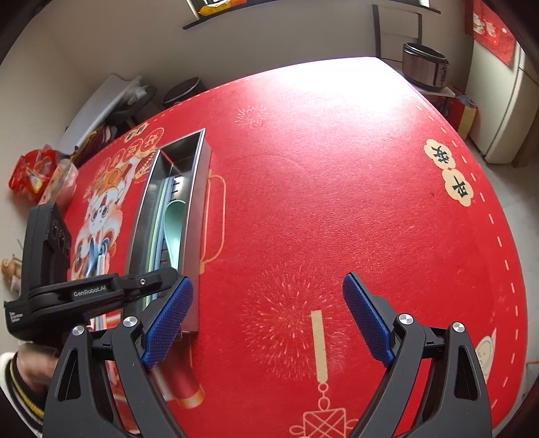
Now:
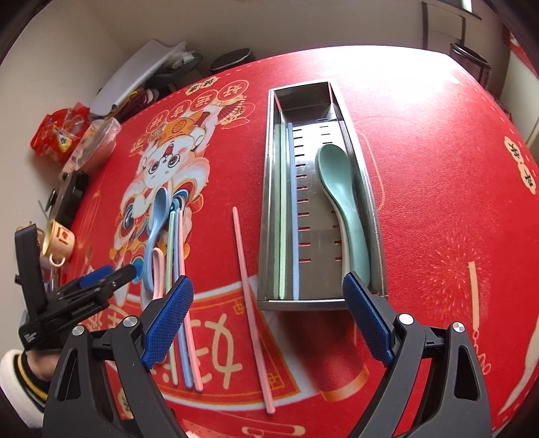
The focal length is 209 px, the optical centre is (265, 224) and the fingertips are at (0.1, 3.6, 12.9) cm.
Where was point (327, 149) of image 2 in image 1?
[173, 206]
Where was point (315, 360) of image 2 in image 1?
[169, 375]
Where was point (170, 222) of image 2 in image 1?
[98, 264]
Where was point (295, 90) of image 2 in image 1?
[184, 142]
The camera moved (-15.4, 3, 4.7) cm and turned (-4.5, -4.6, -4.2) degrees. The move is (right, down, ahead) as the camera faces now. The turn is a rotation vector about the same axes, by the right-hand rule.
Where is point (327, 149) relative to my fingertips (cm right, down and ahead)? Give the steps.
Match in image 1: (173, 206)
Lens distortion: too large to triangulate
Depth ≈ 20.0 cm
Right of the camera ≈ 6.4 cm
Down from the camera ≈ -7.8 cm
From the fingertips = (right, down, depth) − fingertips = (6.4, -7.8, 20.0) − (0.1, 3.6, 12.9) = (6.3, -11.4, 7.1) cm
Would the fingertips close on that exact spot? no
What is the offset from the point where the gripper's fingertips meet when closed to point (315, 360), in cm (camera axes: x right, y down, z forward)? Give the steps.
Match in image 1: (169, 375)
Lens distortion: too large to triangulate
Depth ≈ 15.2 cm
Right of the camera ≈ 4.4 cm
Down from the camera ≈ 12.1 cm
From the fingertips = (right, down, depth) − fingertips = (4.4, 12.1, 15.2) − (0.1, 3.6, 12.9) = (4.3, 8.5, 2.3) cm
Would the fingertips close on that exact spot? no
